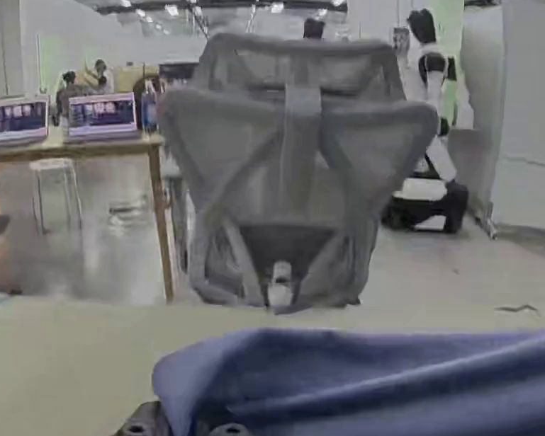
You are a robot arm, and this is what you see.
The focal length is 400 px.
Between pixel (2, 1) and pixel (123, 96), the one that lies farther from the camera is pixel (2, 1).
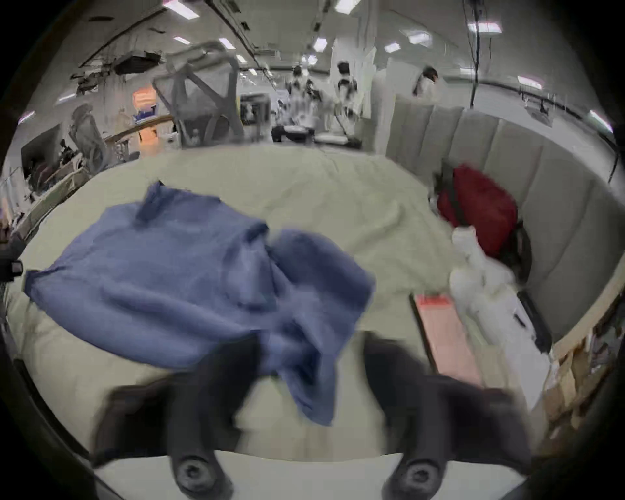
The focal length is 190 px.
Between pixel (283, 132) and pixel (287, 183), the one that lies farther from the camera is pixel (283, 132).
